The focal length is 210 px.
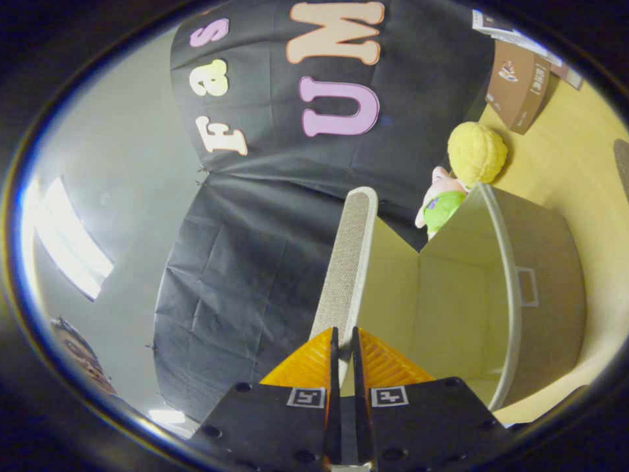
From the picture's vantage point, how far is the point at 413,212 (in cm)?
98.4

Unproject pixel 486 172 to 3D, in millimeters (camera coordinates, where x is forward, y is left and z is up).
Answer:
(317, -342, 157)

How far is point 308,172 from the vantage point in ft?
3.42

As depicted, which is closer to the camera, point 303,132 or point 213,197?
point 303,132

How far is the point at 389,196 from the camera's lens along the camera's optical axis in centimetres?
99.7

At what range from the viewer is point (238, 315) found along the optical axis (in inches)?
34.85

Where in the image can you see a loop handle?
(527, 286)

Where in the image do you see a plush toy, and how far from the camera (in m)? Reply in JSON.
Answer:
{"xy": [467, 166], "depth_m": 0.348}

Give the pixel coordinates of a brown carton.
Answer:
(516, 85)

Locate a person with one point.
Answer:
(80, 356)

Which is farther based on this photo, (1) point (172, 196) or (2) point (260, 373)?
(1) point (172, 196)

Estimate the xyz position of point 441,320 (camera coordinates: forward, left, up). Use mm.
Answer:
(264, -191, -151)

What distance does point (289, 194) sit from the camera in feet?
3.52

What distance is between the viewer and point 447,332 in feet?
0.83

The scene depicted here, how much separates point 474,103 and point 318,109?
0.59m

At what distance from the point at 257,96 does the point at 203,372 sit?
149.0cm

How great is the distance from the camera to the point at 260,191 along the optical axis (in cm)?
110.8

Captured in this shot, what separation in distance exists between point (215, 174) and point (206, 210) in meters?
0.30

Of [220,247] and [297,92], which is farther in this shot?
[220,247]

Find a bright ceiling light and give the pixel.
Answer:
(70, 240)

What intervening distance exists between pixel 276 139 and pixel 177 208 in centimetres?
81.7

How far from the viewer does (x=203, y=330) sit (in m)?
0.86

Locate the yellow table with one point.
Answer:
[578, 171]
